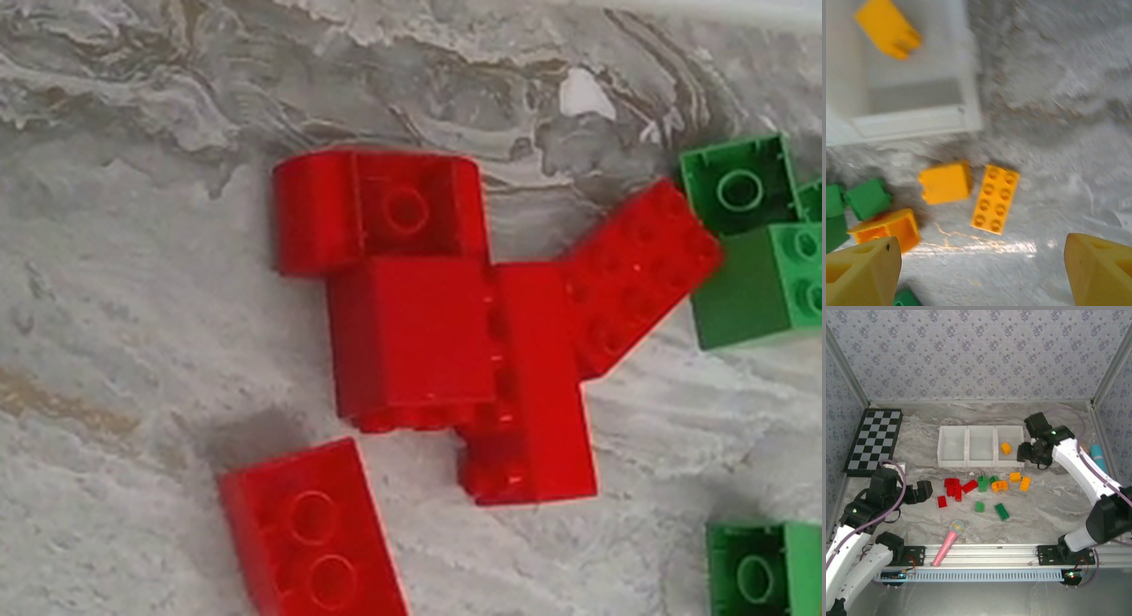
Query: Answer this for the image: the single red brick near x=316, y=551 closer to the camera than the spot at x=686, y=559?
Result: yep
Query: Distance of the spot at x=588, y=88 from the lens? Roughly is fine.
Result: That's 35cm.
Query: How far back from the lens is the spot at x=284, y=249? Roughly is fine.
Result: 28cm from the camera.
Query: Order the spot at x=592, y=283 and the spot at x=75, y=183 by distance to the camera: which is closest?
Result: The spot at x=75, y=183 is nearer.
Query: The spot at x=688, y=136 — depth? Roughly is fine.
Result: Around 37cm.
